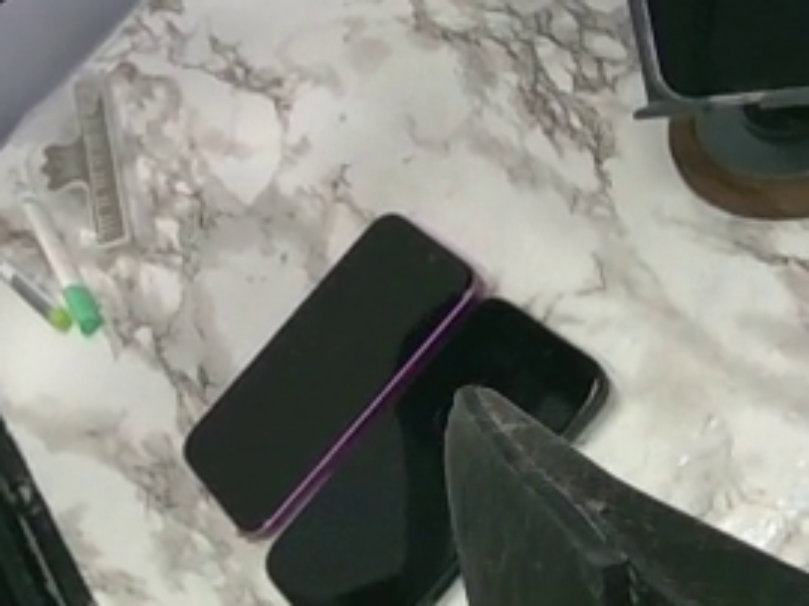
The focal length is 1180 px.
Which side of the brown disc would you tap to send it toward the middle of the picture, left or right?
[A] left [B] right
[B]

Which side of the phone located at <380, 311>, right or left as the camera sees it, would you poke so that it slides farther from the brown disc?
[A] left [B] right
[B]

If the items were listed from top to bottom as they appear in the image, would the brown disc come after the phone?
[A] yes [B] no
[B]

Suppose you stand behind the camera facing the same way. Which shoulder, left or right, is the small stand located at <798, 162> closer to?
[A] right [B] left
[A]

